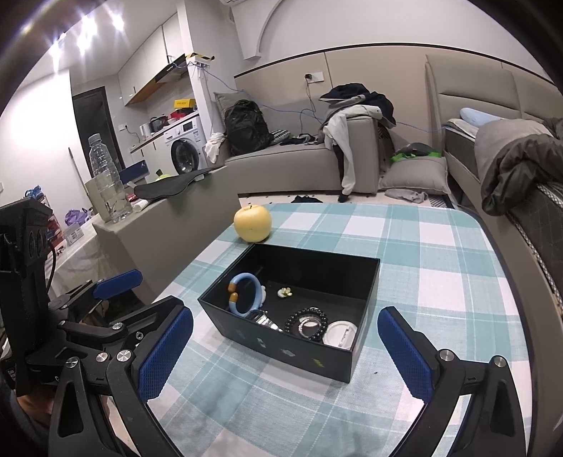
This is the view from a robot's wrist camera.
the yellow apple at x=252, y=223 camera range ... 413 millimeters.
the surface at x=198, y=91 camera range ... 1674 millimeters.
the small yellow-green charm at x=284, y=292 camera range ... 298 millimeters.
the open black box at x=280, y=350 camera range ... 193 millimeters.
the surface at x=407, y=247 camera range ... 333 millimeters.
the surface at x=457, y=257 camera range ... 277 millimeters.
